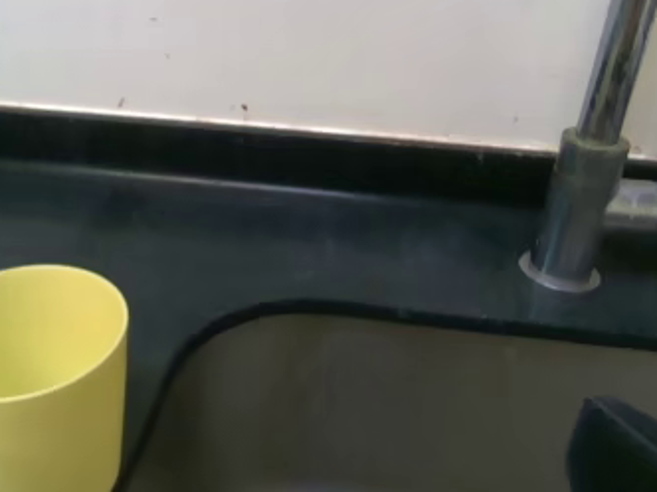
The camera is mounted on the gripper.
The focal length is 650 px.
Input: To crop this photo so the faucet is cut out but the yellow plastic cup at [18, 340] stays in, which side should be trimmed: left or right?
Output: right
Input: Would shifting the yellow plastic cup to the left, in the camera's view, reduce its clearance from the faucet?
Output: no
